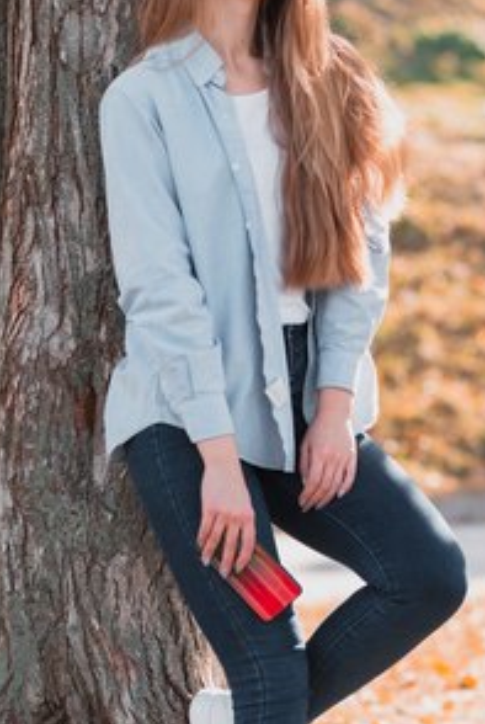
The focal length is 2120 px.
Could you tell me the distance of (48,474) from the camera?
4.30 metres

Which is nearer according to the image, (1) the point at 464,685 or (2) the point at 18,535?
(2) the point at 18,535

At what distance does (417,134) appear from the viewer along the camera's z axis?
59.0 ft

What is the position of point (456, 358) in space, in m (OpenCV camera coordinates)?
(1.51, -0.03, 14.88)

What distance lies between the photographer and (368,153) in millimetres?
4270

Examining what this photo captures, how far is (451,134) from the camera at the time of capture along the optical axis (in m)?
18.3

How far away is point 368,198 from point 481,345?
1079cm

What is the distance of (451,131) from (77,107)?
47.2 feet

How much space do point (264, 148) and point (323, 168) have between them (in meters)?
0.13

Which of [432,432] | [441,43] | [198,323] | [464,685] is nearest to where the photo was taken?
[198,323]

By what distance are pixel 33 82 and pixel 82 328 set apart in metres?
0.51

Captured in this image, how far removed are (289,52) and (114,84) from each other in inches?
14.5

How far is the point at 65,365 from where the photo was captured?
428 cm

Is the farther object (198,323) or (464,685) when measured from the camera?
(464,685)

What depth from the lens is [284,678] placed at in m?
3.98

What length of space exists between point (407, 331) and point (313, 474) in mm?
11091

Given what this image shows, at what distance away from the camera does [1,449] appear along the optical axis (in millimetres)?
4331

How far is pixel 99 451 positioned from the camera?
4.29 m

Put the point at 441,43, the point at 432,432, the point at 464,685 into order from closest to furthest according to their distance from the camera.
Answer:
the point at 464,685, the point at 432,432, the point at 441,43

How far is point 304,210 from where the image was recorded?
161 inches

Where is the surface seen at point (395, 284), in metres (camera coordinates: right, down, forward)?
(1.12, -0.57, 15.54)

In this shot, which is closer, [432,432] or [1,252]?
[1,252]

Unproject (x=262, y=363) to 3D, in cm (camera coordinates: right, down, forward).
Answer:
(4, 0, 406)
